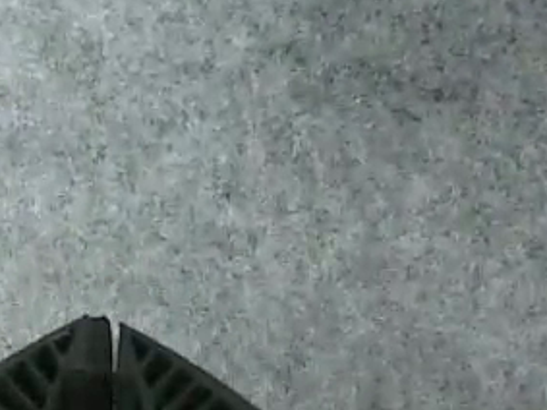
Question: I want to know how far the point at x=453, y=24 is from the camera. (in meters) Roughly is fine.
Answer: About 0.21m

Question: Can you tell how far the point at x=426, y=391 is from the camera? (in meters) Roughly is fine.
Answer: About 0.22m

Question: What's the distance from my viewpoint to the point at x=33, y=26? (in meters) Roughly is fine.
Answer: About 0.21m

Question: The point at x=171, y=24: more than 0.4m from the lens or not? Answer yes or no.
Answer: No

Question: camera to the point at x=544, y=354 distance pls
(in meters) Roughly is fine.
Answer: About 0.22m

